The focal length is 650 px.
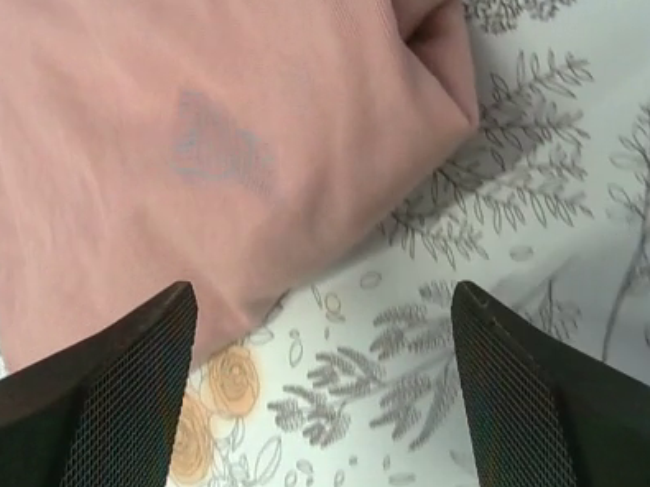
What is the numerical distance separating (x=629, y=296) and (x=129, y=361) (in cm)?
10.5

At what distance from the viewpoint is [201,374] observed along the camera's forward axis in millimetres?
242

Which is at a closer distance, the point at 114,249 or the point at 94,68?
the point at 114,249

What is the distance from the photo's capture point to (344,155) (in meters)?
0.145

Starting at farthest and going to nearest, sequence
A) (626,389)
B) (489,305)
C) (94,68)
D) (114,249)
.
(94,68) → (114,249) → (489,305) → (626,389)

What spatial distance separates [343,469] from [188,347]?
8.0cm

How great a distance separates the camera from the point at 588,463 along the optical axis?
2.92 inches

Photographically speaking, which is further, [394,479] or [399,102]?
[394,479]

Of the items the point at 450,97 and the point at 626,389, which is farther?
the point at 450,97

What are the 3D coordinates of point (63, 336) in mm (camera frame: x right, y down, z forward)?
(-101, 36, 252)

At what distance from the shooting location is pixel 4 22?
0.293 m

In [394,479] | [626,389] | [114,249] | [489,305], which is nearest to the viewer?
[626,389]

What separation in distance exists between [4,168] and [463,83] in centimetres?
24.7

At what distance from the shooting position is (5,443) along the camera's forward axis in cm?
6.6

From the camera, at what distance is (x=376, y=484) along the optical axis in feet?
0.623

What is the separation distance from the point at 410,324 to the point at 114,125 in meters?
0.135

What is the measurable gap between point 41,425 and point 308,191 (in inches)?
3.58

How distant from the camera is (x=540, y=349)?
0.102m

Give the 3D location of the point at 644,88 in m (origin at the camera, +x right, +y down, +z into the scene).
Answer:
(0.069, -0.034, 0.137)

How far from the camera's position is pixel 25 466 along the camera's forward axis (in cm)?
7.0

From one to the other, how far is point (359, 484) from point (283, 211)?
0.290 ft

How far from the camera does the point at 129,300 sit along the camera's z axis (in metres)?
0.220

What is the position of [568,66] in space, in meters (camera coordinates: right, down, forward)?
(0.057, -0.041, 0.148)
